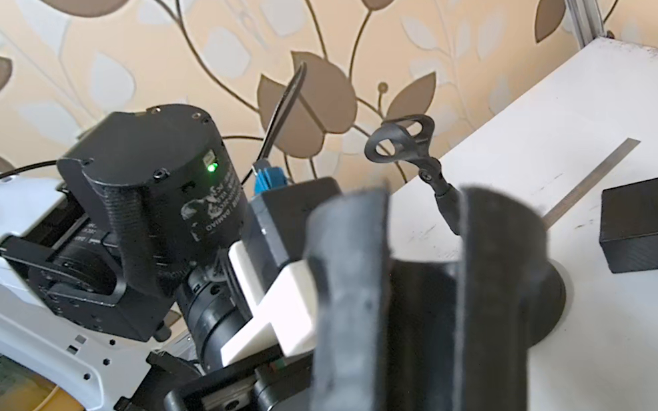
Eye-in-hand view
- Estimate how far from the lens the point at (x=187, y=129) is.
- About 9.6 in from the camera.
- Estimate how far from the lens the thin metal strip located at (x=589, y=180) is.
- About 19.2 in from the camera.
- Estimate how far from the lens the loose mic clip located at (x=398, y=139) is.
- About 13.8 in from the camera.
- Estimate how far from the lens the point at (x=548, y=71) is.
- About 30.0 in from the camera.
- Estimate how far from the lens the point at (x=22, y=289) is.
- About 12.4 in from the camera.
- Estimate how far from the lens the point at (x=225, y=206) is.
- About 9.6 in from the camera.
